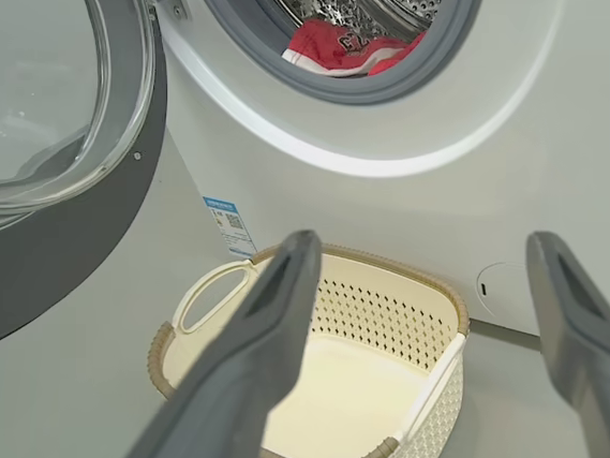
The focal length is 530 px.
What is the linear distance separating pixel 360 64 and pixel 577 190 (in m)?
0.266

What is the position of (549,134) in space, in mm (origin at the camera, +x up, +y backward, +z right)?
(82, -426, 206)

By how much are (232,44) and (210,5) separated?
1.71 inches

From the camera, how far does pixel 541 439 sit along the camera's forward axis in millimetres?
516

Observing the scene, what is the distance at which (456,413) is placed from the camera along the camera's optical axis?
0.516 metres

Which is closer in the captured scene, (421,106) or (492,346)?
(421,106)

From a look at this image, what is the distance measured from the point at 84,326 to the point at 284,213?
0.400 m

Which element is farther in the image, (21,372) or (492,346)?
(21,372)

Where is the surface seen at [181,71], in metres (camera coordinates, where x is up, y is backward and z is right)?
(0.186, -0.664, -0.143)

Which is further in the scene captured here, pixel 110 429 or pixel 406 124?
pixel 110 429

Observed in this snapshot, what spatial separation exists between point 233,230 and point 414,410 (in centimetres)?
46.1

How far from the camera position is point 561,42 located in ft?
1.234

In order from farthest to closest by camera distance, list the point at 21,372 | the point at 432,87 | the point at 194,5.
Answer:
1. the point at 21,372
2. the point at 194,5
3. the point at 432,87

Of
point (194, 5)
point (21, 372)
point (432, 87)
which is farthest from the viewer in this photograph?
point (21, 372)

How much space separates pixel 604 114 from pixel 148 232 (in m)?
0.868

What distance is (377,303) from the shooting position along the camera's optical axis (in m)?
0.625

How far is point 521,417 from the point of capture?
1.783ft

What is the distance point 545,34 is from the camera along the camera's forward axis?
39.1cm

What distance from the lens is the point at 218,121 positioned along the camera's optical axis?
0.677 m

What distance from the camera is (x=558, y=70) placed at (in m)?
0.390

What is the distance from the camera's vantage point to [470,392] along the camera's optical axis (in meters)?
0.588

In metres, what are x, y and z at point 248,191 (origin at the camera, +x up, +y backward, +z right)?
(0.050, -0.726, -0.073)

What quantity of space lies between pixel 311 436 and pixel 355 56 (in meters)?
0.429
